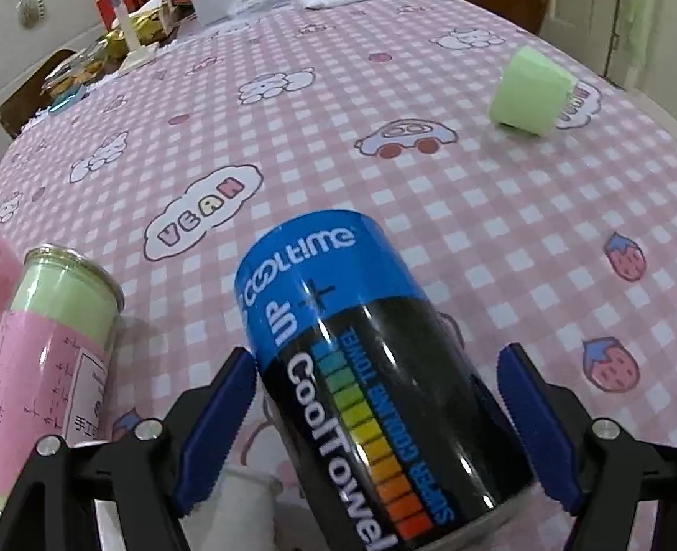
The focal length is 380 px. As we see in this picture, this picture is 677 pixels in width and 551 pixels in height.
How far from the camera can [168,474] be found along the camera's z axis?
0.223 ft

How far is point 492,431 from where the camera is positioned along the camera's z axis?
87mm

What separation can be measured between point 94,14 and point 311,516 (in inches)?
51.04

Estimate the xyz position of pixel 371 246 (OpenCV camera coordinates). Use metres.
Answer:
(0.011, -0.009, 0.123)

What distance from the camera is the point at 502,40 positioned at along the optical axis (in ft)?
1.107

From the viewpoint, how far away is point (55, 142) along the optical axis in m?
0.412

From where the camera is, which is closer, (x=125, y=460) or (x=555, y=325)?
(x=125, y=460)

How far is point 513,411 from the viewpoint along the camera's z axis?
96 mm

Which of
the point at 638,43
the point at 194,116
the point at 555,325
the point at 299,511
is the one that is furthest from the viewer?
the point at 638,43

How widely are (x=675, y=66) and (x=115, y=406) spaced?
2.288 meters

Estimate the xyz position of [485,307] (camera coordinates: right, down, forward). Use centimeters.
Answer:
(6.7, 1.5, 16.8)

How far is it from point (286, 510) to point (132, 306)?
14.7 centimetres

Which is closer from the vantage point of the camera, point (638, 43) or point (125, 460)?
point (125, 460)

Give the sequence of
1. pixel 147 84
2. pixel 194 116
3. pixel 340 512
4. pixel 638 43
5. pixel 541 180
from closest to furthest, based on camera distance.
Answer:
pixel 340 512, pixel 541 180, pixel 194 116, pixel 147 84, pixel 638 43

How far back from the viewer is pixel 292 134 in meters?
0.279

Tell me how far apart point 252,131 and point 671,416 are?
33.5cm

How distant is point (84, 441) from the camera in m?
0.134

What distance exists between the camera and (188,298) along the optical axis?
0.667 feet

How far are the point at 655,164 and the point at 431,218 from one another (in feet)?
0.590

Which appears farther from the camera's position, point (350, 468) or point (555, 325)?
point (555, 325)

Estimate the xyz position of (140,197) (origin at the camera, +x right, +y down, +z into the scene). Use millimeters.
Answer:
(-160, -59, 274)

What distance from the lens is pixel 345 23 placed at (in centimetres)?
42.9

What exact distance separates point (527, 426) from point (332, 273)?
70mm
